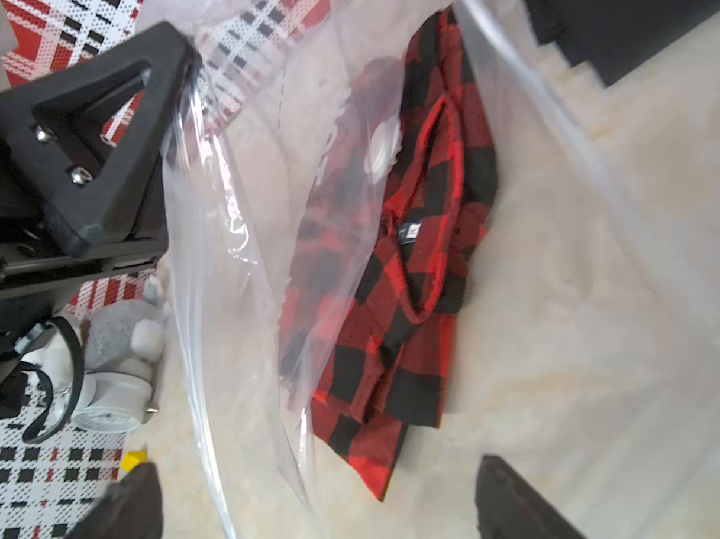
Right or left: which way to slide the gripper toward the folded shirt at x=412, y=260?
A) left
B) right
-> B)
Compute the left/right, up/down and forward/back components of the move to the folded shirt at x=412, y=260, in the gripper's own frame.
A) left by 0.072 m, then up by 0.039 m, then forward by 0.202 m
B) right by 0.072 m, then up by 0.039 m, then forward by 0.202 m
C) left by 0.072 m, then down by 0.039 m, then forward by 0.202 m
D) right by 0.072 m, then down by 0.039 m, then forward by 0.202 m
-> D)
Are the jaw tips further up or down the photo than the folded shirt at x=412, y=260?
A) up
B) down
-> B)
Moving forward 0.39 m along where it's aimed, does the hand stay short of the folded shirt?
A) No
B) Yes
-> A)
